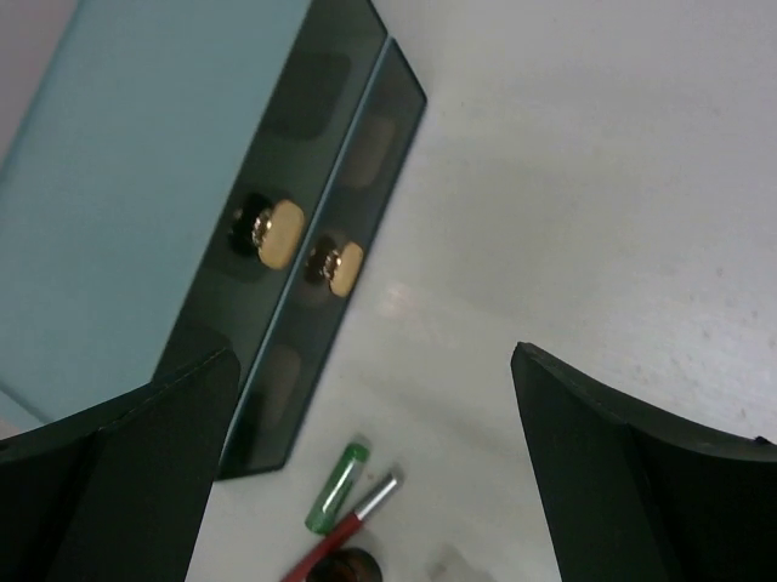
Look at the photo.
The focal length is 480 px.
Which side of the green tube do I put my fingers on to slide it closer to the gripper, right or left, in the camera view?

left

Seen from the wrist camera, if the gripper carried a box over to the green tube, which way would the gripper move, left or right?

left

